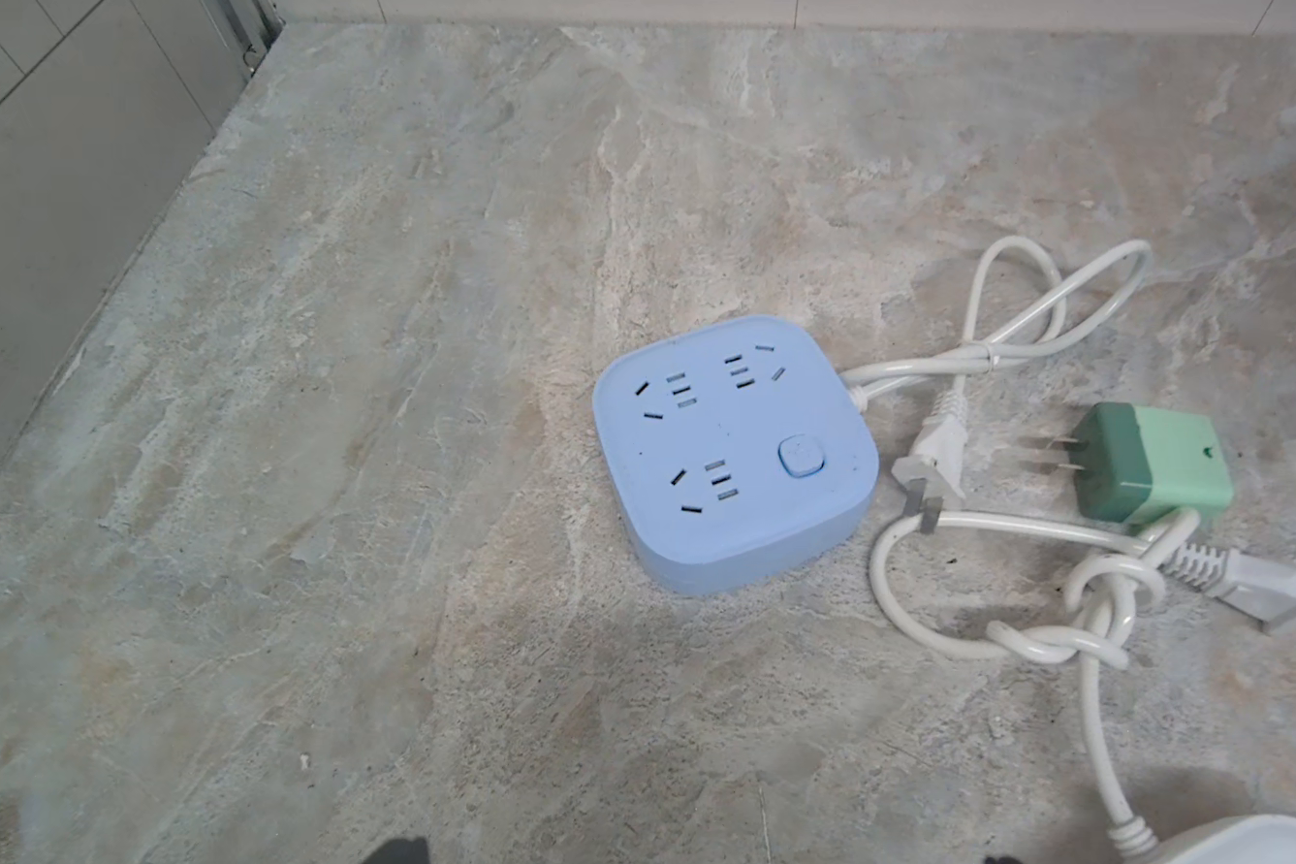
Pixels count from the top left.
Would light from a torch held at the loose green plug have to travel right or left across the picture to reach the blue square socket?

left

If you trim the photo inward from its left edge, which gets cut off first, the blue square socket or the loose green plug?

the blue square socket

